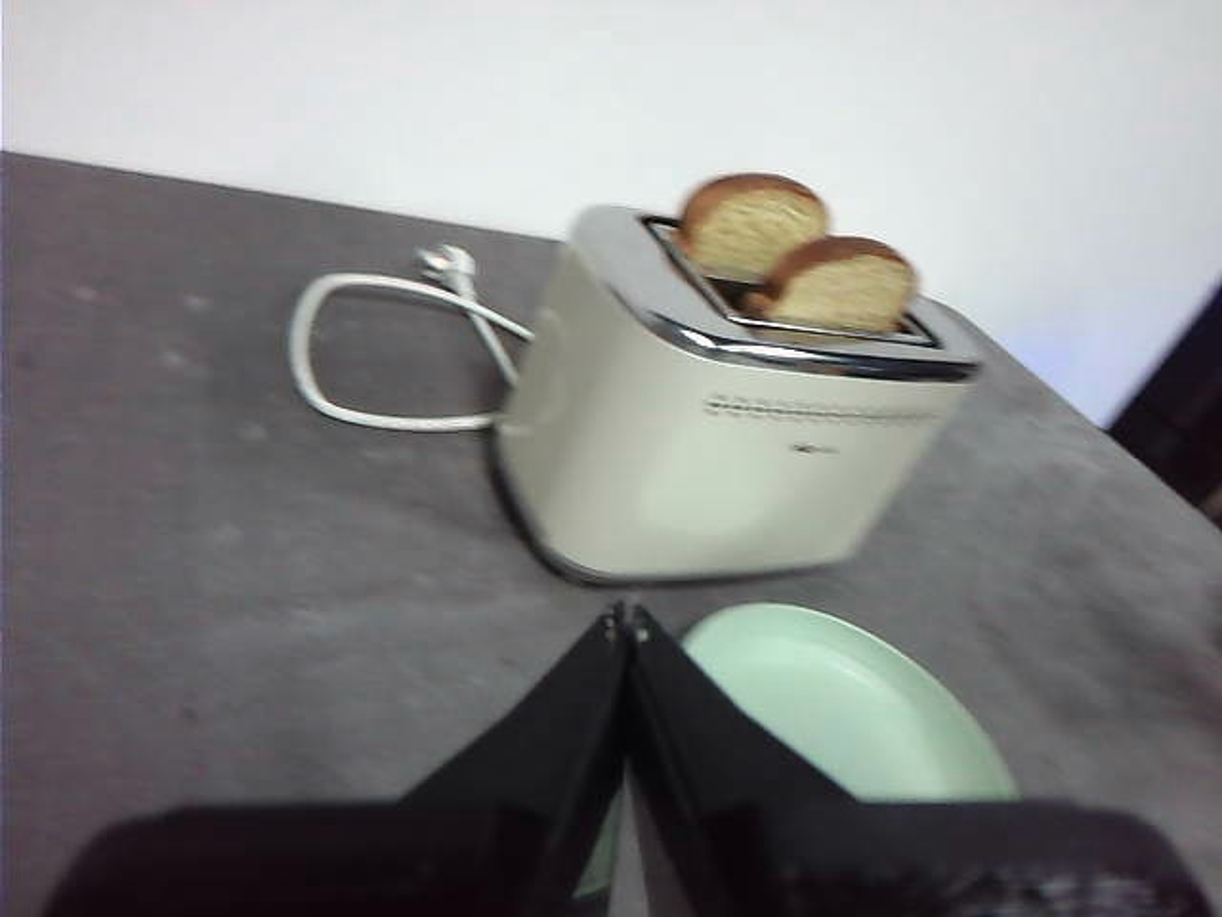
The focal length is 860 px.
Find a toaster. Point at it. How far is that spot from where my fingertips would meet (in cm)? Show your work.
Where the fingertips would meet: pixel (624, 634), depth ≈ 13.3 cm
Toaster: pixel (680, 438), depth ≈ 43.4 cm
Forward = object depth - fingertip depth = 43.4 - 13.3 = 30.1 cm
Right of the fingertips ≈ 2.8 cm
Down from the fingertips ≈ -3.7 cm
Distance = √(forward² + right² + down²) = √(30.1² + 2.8² + (-3.7)²) = 30.5 cm
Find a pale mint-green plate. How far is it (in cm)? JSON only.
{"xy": [816, 679], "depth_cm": 50.4}
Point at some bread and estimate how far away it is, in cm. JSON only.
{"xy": [739, 220], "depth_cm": 48.6}
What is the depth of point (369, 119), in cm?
75.7
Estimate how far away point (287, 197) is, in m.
0.763
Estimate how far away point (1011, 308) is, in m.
1.346
